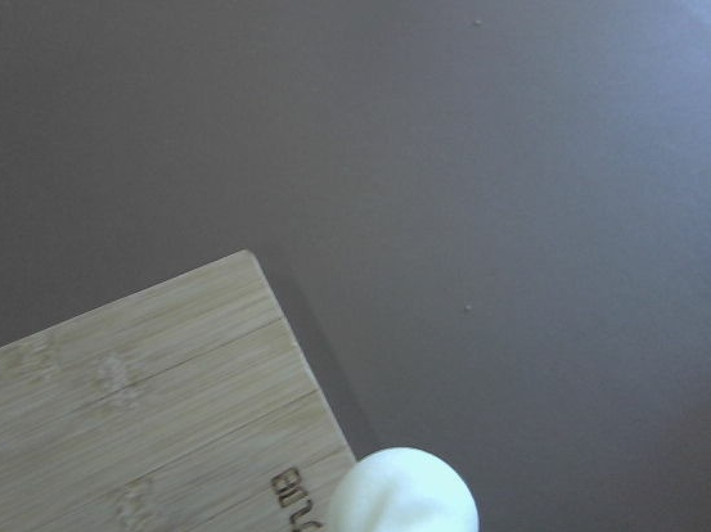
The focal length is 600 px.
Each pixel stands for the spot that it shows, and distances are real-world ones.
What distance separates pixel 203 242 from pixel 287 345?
0.066m

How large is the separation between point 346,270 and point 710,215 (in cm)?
18.9

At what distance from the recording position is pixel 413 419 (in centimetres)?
23.7

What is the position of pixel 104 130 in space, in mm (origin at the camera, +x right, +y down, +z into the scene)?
(-116, -63, 277)

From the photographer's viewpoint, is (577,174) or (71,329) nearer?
(71,329)

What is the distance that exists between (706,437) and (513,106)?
0.182m

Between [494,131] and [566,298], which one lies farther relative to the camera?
[494,131]

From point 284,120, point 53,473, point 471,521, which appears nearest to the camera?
point 471,521

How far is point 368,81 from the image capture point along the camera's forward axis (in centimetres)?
31.2

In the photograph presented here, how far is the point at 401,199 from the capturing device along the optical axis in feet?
0.926

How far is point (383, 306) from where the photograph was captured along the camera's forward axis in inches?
10.10

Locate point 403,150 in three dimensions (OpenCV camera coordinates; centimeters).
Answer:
(2.3, -5.7, 29.5)

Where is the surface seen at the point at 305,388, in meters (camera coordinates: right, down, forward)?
(-0.018, 0.045, 0.218)

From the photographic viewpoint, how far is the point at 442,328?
0.256 m

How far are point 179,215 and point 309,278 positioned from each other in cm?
6.4

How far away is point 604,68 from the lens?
0.340 meters

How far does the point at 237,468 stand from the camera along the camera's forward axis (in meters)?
0.202

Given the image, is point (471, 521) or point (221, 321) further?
point (221, 321)

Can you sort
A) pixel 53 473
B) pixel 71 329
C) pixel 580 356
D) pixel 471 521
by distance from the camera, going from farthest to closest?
pixel 580 356 → pixel 71 329 → pixel 53 473 → pixel 471 521

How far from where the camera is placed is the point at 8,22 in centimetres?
29.8

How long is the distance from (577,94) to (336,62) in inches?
5.23

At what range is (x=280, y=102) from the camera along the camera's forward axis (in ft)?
0.980

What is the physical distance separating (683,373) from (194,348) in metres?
0.208
